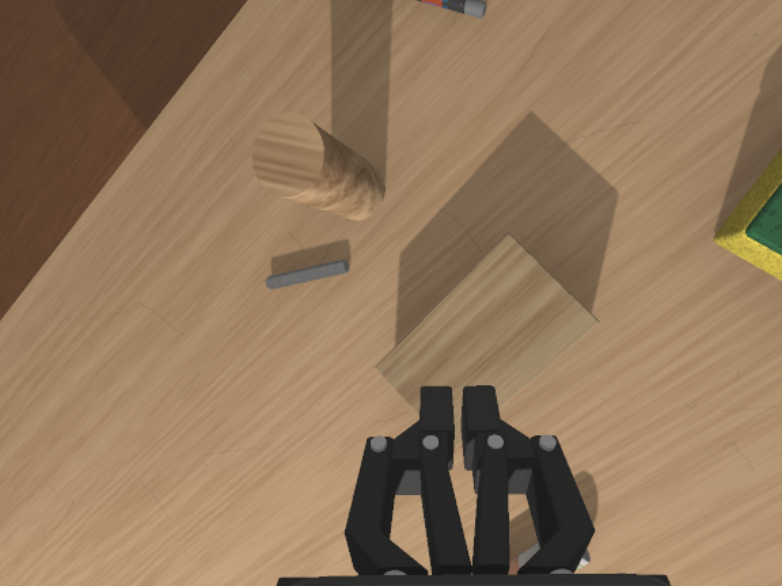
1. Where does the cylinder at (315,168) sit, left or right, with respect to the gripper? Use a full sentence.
To bring the tool in line with the cylinder at (315,168), nudge it left.
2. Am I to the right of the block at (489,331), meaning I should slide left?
no
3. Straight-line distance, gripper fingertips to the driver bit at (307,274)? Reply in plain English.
Distance from the fingertips to the driver bit at (307,274): 15.4 cm.
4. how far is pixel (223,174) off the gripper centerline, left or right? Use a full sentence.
Measured sideways from the fingers, the position of pixel (223,174) is 14.6 cm left.
